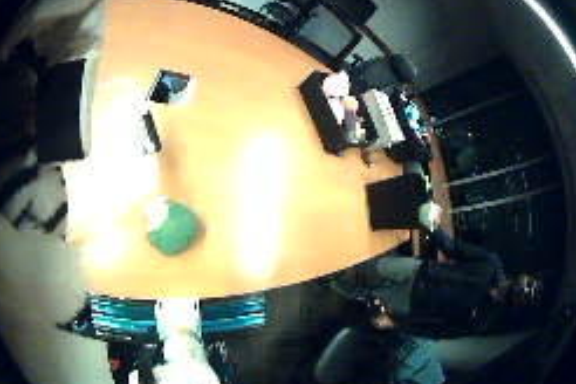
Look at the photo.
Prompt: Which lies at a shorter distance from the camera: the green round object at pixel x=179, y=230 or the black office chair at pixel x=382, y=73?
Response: The green round object

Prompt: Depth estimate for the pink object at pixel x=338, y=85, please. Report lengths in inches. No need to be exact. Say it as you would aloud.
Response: Thirty-one inches

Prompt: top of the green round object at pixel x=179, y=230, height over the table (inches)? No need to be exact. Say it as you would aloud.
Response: Four inches

